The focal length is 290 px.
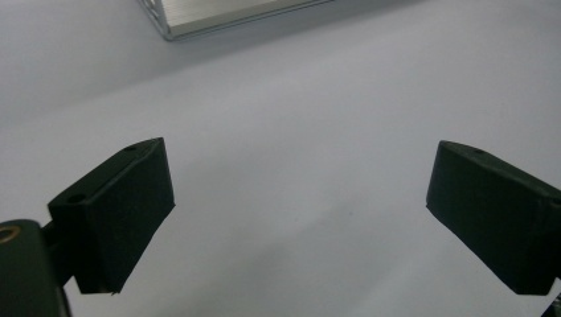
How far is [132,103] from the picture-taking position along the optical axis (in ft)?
0.689

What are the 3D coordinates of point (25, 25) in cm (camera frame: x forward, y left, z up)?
(26.4, 23.5, 12.3)

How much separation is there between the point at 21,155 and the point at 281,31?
9.00 inches

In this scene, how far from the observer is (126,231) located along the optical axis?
2.92 inches

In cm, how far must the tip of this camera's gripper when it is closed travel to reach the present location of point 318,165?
7.3

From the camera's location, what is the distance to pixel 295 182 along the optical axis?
0.174m

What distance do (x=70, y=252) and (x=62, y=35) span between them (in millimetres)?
279

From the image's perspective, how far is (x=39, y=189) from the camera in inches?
6.43

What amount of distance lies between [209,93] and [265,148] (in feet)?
0.229

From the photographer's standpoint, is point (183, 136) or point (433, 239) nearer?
point (433, 239)

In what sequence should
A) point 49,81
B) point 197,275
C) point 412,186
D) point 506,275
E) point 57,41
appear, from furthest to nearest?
1. point 57,41
2. point 49,81
3. point 412,186
4. point 197,275
5. point 506,275

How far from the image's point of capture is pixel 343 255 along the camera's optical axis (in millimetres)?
148

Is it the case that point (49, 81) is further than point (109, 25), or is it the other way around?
point (109, 25)

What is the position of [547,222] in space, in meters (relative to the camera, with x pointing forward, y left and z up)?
(0.061, -0.057, -0.014)

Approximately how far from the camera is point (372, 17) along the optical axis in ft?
1.011

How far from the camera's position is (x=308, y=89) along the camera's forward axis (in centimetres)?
23.0

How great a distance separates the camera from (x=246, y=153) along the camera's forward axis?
0.186 meters

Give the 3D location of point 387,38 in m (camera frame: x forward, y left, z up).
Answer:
(0.283, -0.105, 0.119)

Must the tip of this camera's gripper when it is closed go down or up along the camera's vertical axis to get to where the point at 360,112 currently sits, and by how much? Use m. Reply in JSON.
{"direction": "up", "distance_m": 0.036}

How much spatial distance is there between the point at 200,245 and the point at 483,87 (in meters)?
0.257

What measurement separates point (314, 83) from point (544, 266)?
0.193m

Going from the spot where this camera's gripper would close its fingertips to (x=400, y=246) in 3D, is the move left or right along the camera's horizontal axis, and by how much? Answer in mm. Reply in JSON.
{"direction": "right", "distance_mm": 54}

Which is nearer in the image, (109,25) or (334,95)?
(334,95)

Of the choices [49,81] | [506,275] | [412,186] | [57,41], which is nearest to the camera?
[506,275]

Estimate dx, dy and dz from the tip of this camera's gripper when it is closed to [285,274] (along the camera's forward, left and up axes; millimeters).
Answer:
(30, 8, -55)

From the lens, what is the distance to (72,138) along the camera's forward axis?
0.187 metres
